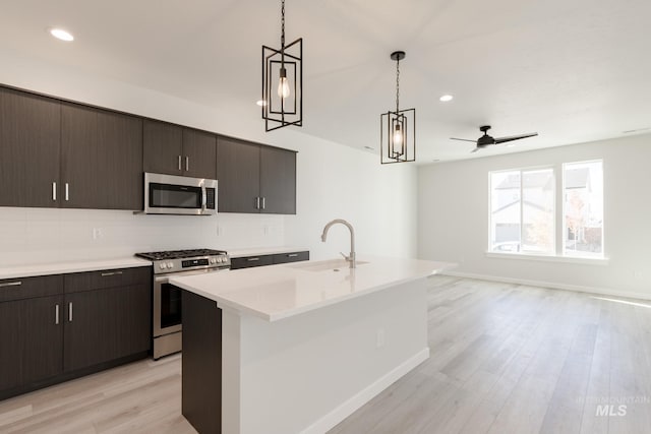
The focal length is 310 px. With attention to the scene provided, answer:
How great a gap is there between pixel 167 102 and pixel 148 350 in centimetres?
268

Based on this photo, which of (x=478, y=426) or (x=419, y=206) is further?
(x=419, y=206)

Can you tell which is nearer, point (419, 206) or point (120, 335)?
point (120, 335)

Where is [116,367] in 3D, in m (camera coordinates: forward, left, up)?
(2.83, 1.91, -1.38)

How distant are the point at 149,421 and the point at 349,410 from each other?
4.45 feet

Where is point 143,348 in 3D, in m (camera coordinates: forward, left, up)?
(2.93, 1.72, -1.24)

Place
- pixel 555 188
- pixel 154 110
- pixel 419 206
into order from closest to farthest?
pixel 154 110, pixel 555 188, pixel 419 206

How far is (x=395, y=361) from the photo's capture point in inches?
104

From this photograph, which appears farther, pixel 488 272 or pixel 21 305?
pixel 488 272

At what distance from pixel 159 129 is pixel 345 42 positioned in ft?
6.88

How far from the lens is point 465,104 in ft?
12.4

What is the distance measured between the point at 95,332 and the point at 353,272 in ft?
7.54

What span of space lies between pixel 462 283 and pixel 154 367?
19.2 ft

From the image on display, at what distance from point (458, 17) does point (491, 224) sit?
5.91m

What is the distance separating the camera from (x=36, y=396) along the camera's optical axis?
93.6 inches

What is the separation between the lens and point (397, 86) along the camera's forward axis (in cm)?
316

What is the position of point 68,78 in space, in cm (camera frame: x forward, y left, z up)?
(292, 242, 130)

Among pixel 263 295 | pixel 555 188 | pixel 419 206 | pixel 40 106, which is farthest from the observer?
pixel 419 206

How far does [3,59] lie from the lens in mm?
2594

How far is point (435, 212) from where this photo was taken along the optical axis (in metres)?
7.82

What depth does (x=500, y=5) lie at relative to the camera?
6.71 ft

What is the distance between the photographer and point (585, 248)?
5.91m

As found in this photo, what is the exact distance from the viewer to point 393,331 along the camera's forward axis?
2.62 metres
